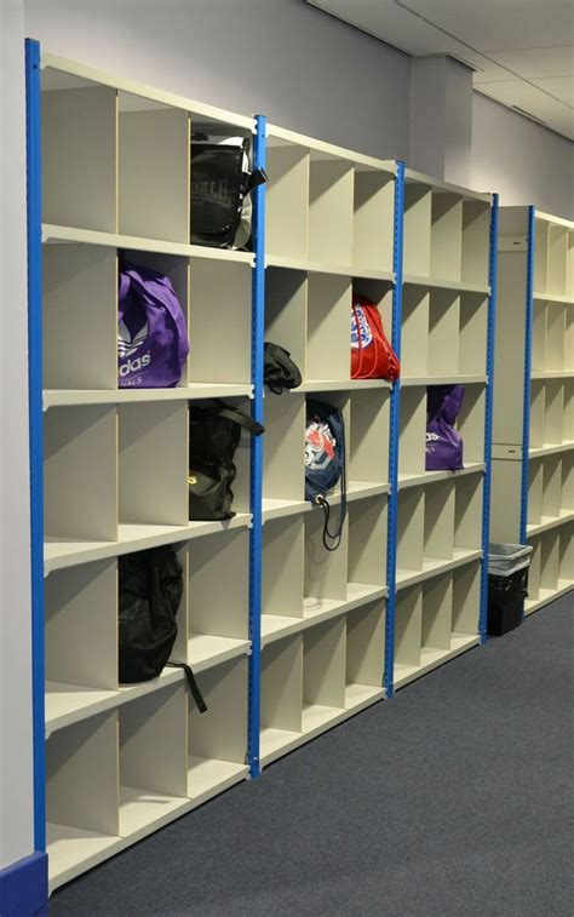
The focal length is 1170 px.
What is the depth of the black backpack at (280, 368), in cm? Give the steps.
Opposite edges: (278, 345), (278, 395)
Physical span: about 16.6 cm
Span in pixels = 395 - 345 = 50 px
Distance from the camera = focal length * physical span / span in pixels = 1170 * 16.6 / 50 = 388.4 cm
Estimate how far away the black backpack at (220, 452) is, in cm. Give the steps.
Opposite edges: (220, 399), (218, 521)
Physical span: about 38.6 cm
Span in pixels = sqrt((220 - 218)^2 + (521 - 399)^2) = 122 px
Distance from the camera = focal length * physical span / span in pixels = 1170 * 38.6 / 122 = 370.2 cm
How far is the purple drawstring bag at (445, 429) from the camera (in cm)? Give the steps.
Opposite edges: (445, 385), (444, 471)
Physical span: about 38.6 cm
Span in pixels = sqrt((445 - 444)^2 + (471 - 385)^2) = 86 px
Distance from the camera = focal length * physical span / span in pixels = 1170 * 38.6 / 86 = 525.1 cm
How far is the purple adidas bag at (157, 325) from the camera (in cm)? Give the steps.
Opposite edges: (150, 270), (149, 388)
Physical span: about 33.0 cm
Span in pixels = sqrt((150 - 149)^2 + (388 - 270)^2) = 118 px
Distance from the camera = focal length * physical span / span in pixels = 1170 * 33.0 / 118 = 327.2 cm
